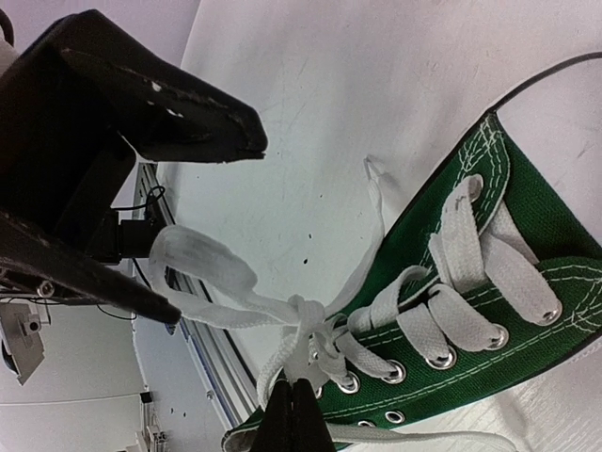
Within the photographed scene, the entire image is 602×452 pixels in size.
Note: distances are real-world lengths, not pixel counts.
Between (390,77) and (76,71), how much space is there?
15.2 cm

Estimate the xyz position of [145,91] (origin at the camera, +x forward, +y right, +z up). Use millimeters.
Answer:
(77, -41, 37)

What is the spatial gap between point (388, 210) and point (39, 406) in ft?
6.147

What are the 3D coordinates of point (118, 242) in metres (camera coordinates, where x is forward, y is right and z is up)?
(0.444, -0.268, -0.024)

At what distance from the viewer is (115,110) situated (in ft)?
0.325

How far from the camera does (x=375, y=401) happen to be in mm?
100

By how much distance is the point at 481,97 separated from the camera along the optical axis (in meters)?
0.121

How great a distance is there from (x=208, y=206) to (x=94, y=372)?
1521 millimetres

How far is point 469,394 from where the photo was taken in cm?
8.8

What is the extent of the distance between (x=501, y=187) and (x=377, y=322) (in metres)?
0.055

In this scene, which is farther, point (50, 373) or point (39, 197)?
point (50, 373)

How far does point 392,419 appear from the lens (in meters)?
0.110

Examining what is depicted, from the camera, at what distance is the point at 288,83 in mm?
240

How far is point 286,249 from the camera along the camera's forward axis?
239 mm

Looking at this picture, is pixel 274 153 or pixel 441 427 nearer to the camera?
pixel 441 427

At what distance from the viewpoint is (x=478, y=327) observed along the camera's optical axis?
2.93 inches

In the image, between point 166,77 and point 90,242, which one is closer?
point 166,77
